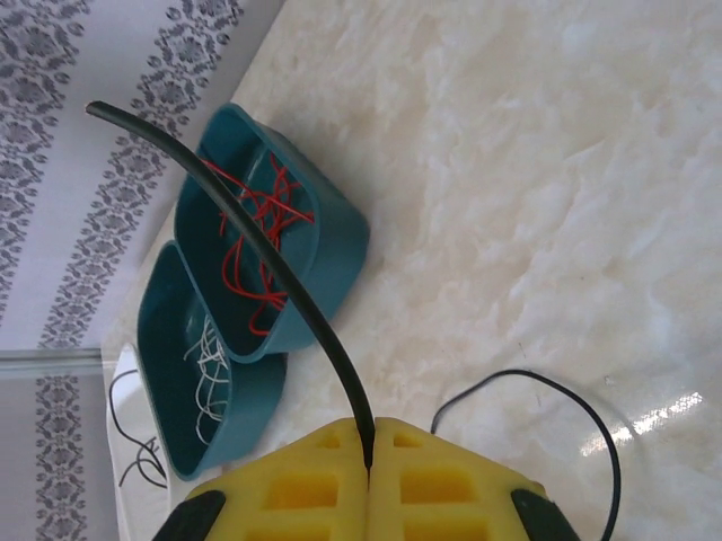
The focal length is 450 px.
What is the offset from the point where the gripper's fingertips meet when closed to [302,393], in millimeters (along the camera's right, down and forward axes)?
(-54, 74, 315)

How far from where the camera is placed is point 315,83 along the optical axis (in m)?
0.436

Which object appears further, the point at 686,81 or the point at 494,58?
the point at 494,58

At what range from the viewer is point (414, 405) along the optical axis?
316 millimetres

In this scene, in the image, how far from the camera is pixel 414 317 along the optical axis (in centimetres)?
32.3

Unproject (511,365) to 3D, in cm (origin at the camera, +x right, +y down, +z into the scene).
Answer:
(9.0, 5.4, 26.6)

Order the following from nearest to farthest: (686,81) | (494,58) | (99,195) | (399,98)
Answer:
(686,81), (494,58), (399,98), (99,195)

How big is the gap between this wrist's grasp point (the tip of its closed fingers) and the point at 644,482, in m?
0.192

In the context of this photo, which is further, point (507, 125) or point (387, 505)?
point (507, 125)

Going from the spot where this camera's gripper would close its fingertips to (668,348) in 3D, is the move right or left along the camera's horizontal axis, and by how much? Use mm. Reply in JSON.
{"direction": "right", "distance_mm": 146}

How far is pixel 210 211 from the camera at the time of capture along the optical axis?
0.501 metres

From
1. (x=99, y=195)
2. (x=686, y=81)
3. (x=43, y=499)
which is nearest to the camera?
(x=686, y=81)

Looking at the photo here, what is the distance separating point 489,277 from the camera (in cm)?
28.2

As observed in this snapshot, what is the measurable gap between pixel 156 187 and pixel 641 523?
0.657 m

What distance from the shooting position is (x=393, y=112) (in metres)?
0.356

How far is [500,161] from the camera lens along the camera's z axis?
0.283m

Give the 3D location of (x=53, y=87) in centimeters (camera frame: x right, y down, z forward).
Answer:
(-33.8, -20.7, 48.2)

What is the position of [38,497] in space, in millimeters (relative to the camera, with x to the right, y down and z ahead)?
(-543, 375, 740)

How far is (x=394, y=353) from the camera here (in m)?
0.333

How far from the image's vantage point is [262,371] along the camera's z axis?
0.403 metres

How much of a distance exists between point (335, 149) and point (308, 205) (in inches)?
2.25

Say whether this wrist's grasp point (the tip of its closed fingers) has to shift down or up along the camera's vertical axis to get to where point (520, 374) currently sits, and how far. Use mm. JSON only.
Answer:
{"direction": "down", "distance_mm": 23}

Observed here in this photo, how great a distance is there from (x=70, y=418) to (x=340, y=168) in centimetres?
78.5

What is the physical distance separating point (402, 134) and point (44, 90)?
41.4 centimetres

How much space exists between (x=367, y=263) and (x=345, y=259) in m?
0.032

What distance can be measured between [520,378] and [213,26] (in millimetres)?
482

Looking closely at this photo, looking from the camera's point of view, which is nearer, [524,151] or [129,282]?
[524,151]
